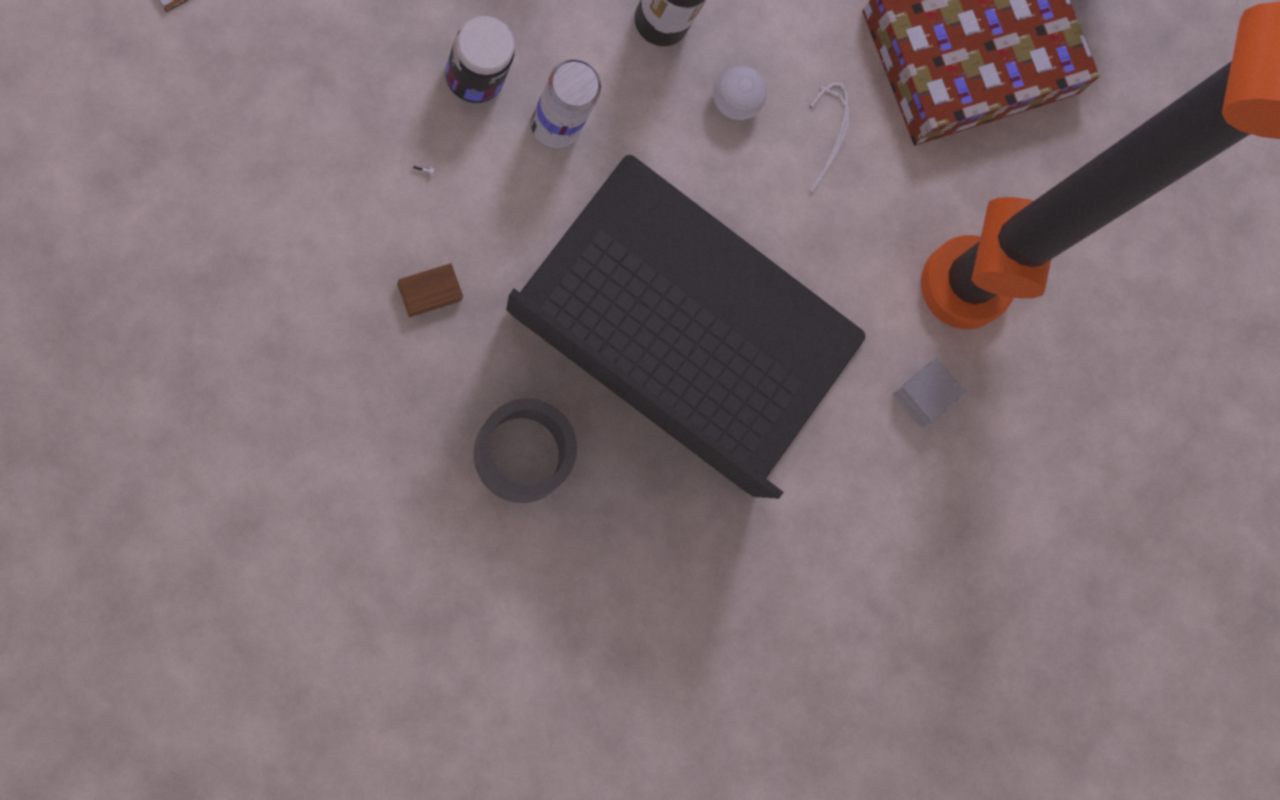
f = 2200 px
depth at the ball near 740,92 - 7.5 feet
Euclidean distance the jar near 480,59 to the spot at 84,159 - 1.3 feet
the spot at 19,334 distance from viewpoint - 7.1 feet
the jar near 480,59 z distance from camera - 7.2 feet
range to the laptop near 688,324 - 7.5 feet
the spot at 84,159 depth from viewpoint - 7.2 feet
